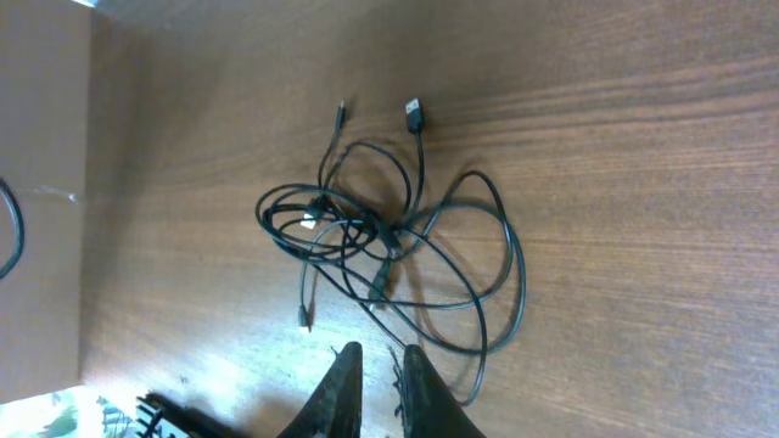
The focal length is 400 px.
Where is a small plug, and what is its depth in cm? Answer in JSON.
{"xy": [415, 116], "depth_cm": 32.4}
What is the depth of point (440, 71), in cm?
31.8
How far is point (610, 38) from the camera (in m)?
0.243
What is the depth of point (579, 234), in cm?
25.1
